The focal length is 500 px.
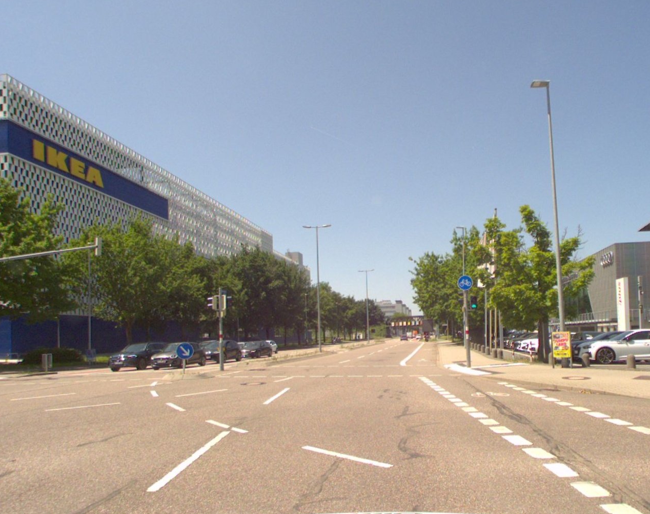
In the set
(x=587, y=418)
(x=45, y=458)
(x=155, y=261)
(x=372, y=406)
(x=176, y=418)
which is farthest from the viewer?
(x=155, y=261)

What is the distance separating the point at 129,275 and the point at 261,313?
34276mm

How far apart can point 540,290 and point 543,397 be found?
38.4 ft

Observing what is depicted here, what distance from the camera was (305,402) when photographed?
10.9 metres

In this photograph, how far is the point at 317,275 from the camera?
4022 centimetres

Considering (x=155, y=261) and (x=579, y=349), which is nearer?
(x=579, y=349)

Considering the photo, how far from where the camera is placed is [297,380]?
16161mm

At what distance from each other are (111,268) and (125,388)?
33.4m

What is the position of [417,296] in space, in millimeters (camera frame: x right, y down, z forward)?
(10594, 4425, 55320)

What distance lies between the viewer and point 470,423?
7.56 m

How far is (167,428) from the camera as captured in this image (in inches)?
321

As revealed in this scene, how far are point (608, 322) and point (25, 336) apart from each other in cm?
6781

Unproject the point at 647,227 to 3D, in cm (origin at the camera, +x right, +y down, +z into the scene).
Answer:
(3264, -302, 4795)

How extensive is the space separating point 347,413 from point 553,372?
8808 mm

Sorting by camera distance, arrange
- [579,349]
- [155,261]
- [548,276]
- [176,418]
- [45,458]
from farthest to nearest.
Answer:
[155,261]
[548,276]
[579,349]
[176,418]
[45,458]

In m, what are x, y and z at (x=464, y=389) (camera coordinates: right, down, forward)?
(3.63, 3.37, 12.27)

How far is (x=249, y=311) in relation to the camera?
75.4 meters

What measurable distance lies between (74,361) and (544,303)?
132 feet

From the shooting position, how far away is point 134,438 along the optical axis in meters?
7.49

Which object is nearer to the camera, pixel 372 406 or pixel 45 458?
pixel 45 458

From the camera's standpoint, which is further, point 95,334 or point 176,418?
point 95,334

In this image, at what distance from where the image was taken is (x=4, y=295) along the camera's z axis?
37.5m

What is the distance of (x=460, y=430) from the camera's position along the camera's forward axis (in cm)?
697
